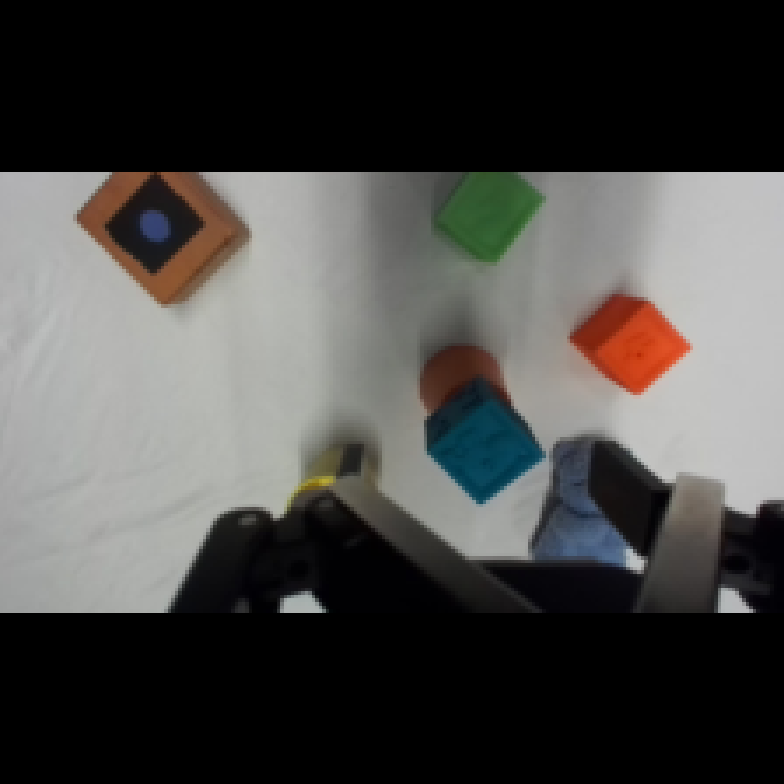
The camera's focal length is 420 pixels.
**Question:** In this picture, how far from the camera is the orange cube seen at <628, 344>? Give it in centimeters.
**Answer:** 31.9 cm.

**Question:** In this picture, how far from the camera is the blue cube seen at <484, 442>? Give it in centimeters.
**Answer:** 26.3 cm.

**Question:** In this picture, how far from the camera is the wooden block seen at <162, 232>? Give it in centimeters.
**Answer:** 31.8 cm.

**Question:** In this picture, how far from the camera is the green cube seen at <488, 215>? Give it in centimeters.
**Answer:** 29.8 cm.

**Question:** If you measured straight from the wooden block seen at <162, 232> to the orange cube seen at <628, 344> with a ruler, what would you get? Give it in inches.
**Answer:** 14.2 in.

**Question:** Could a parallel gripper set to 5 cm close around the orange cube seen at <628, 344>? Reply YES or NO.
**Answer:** NO.

